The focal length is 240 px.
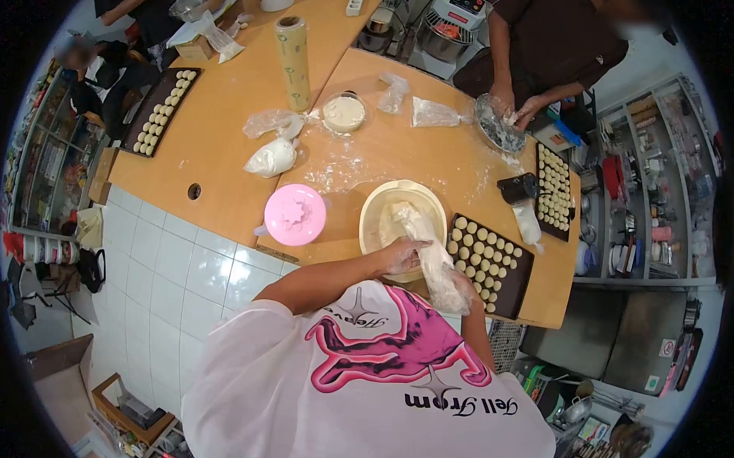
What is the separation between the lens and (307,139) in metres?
0.602

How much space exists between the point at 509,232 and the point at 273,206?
674 mm

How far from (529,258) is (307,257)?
701mm

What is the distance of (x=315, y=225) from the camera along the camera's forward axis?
44.9 centimetres

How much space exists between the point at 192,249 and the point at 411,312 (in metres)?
1.356

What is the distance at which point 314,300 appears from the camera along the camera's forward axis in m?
0.369

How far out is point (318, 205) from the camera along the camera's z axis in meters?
0.448

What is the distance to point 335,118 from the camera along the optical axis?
59.0cm

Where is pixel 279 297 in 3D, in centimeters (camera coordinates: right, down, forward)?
(-13.6, 10.6, 34.3)

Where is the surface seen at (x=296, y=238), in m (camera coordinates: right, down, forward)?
(-0.132, 0.017, 0.436)

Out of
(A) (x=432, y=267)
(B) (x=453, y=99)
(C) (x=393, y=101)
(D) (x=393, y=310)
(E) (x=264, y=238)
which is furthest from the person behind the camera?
(B) (x=453, y=99)

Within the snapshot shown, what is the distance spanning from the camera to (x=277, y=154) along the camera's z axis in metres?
0.534

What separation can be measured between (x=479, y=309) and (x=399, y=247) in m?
0.225

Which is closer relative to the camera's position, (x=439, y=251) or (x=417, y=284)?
(x=439, y=251)

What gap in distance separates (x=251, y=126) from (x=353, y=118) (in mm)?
281

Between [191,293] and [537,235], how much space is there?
1734 millimetres

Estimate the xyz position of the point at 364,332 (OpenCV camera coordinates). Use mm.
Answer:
(-3, 141, 304)

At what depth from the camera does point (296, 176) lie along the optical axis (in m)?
0.591

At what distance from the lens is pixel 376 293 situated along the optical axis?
15.42 inches

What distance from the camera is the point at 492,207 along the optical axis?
2.199ft

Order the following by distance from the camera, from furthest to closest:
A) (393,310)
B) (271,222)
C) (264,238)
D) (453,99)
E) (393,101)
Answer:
(453,99)
(393,101)
(264,238)
(271,222)
(393,310)

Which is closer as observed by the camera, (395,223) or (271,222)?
(271,222)

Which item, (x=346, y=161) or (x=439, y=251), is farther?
(x=346, y=161)
